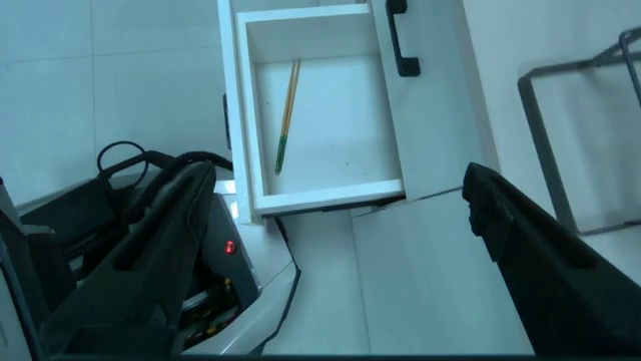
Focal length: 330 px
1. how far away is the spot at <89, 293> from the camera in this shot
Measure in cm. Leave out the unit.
7
